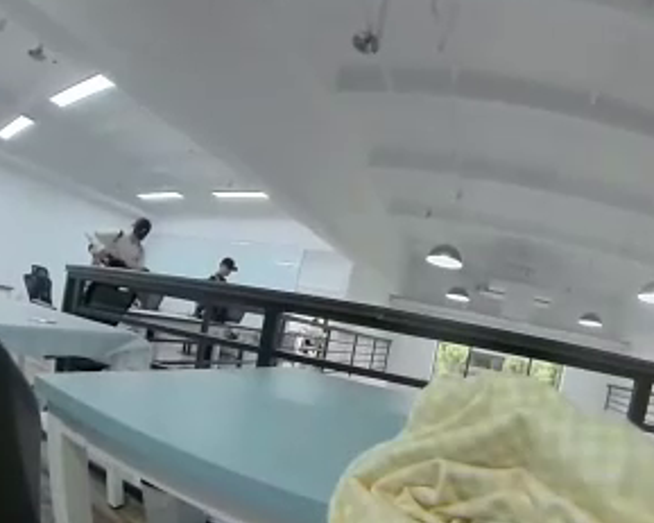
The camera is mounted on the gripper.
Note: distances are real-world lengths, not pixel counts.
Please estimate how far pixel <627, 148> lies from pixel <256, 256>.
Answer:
19.2 feet
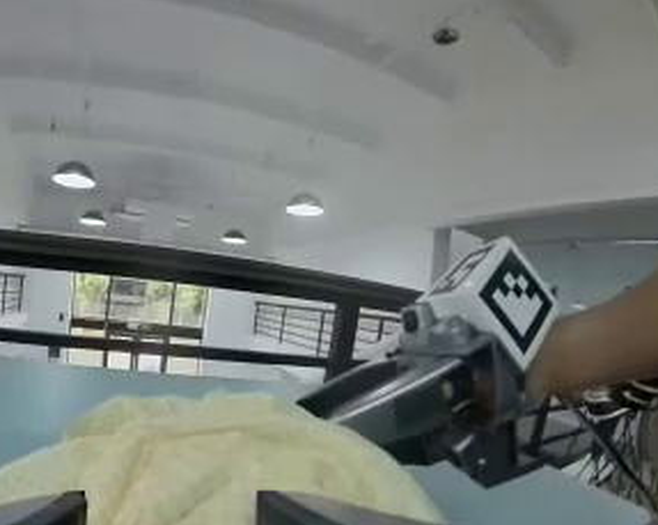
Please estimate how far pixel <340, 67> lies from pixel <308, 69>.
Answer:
1.2 feet
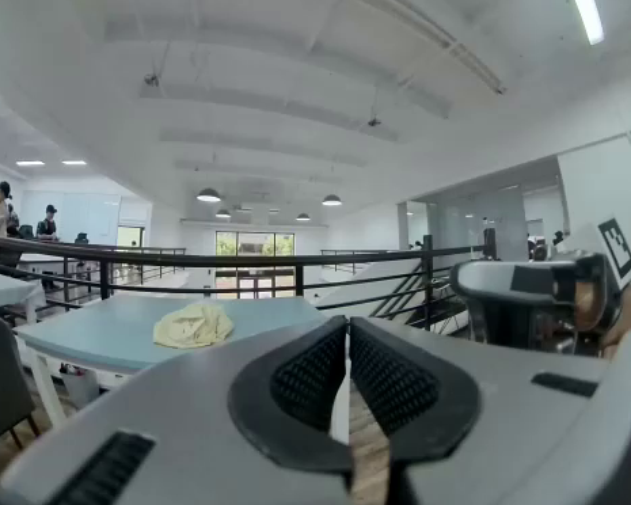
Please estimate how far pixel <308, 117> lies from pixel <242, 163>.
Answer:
8.8 feet
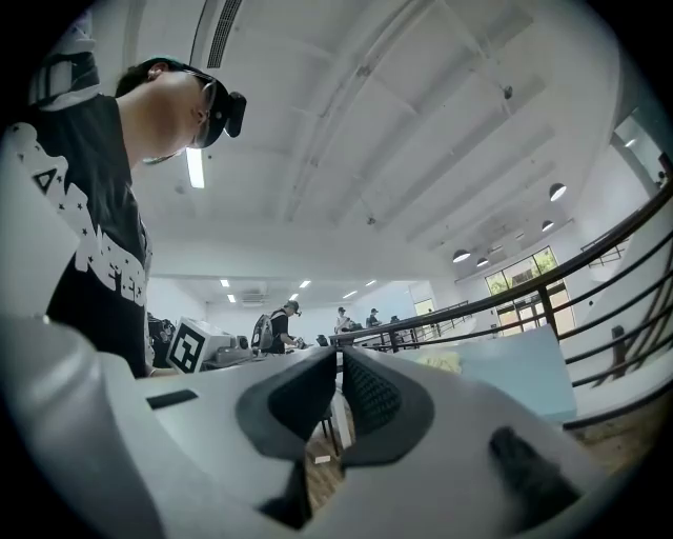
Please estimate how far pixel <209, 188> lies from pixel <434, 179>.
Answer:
14.7 feet
